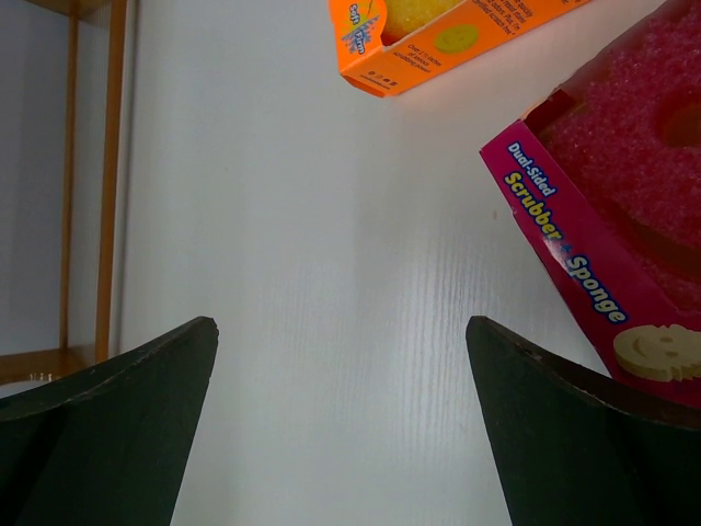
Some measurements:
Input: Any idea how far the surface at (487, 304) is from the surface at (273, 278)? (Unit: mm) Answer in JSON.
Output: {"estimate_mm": 162}
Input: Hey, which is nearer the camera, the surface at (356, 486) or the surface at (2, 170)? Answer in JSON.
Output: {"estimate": "surface at (356, 486)"}
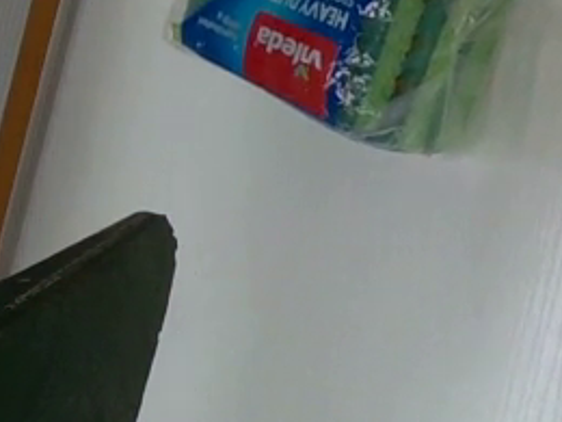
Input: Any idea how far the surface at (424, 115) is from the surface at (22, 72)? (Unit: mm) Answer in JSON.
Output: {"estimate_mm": 346}
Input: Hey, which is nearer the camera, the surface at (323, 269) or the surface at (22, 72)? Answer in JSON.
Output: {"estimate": "surface at (323, 269)"}
